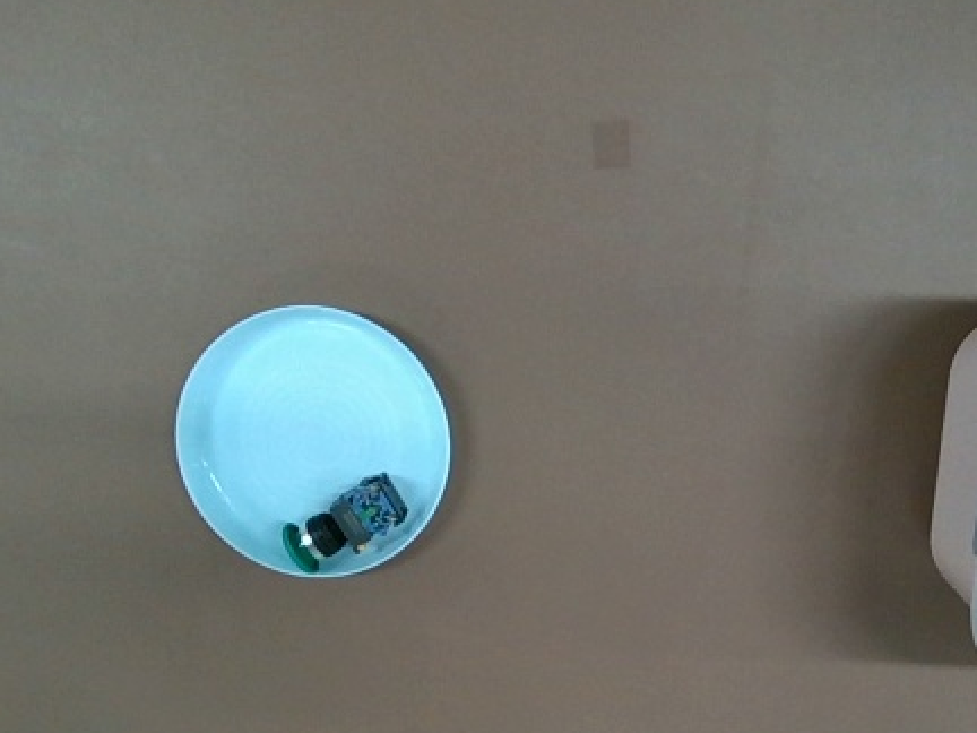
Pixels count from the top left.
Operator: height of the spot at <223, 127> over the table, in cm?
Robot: 0.0 centimetres
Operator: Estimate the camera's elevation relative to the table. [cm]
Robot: 59.0 centimetres
